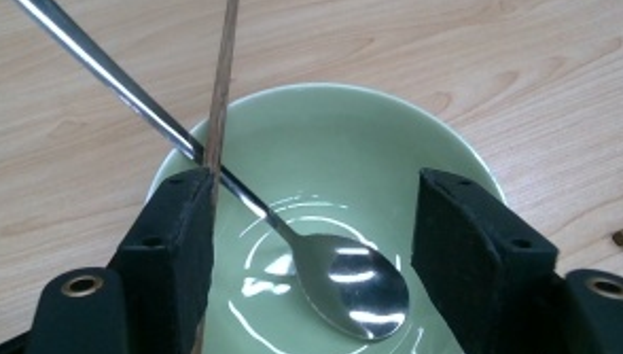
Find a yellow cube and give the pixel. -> Yellow cube not found
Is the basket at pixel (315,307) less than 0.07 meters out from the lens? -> Not in view
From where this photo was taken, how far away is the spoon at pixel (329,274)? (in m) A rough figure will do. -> 0.18 meters
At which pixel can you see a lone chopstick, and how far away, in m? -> (217,115), 0.17 meters
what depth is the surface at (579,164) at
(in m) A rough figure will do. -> 0.26 meters
